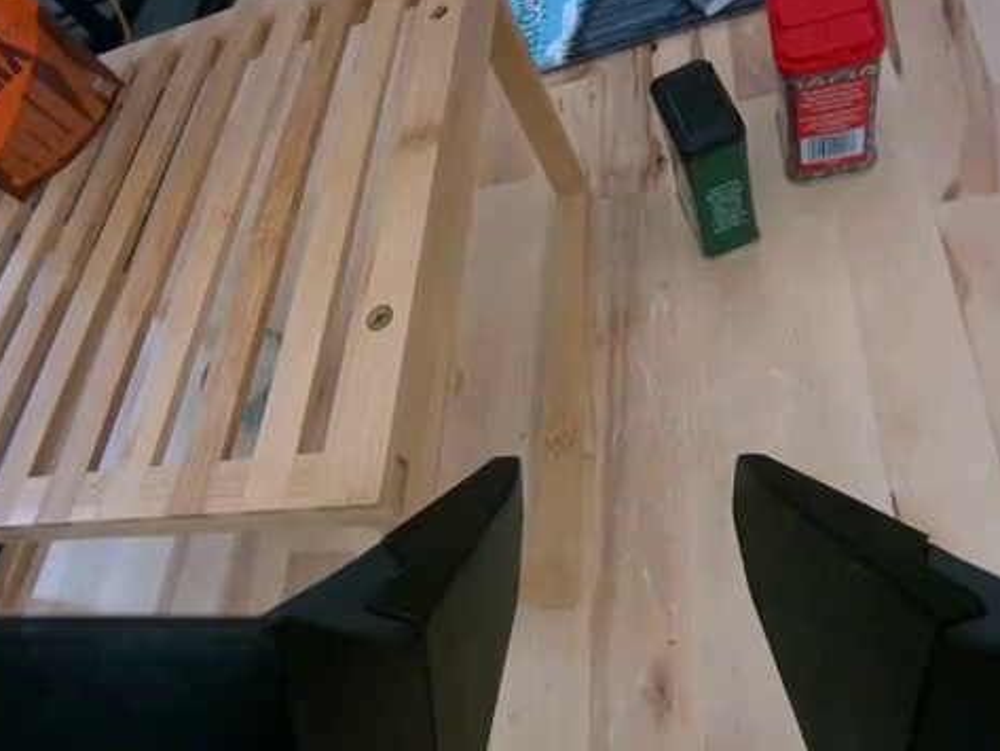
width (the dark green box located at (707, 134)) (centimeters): 3
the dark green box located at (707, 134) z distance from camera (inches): 12
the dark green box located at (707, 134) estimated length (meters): 0.10
